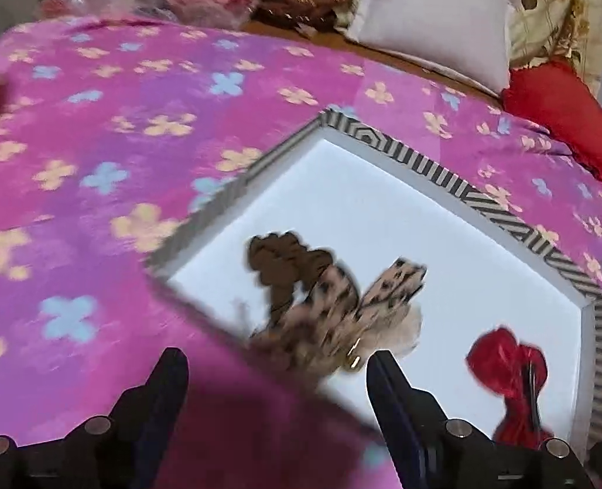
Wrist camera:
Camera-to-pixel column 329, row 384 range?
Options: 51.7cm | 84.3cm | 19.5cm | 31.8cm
19.5cm
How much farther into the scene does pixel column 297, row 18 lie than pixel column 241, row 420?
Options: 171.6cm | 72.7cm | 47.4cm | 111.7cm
47.4cm
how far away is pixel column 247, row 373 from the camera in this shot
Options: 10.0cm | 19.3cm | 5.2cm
19.3cm
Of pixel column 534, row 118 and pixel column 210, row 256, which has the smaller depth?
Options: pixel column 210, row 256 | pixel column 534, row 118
pixel column 210, row 256
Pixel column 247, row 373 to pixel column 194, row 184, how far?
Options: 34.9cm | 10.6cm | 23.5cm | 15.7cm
15.7cm
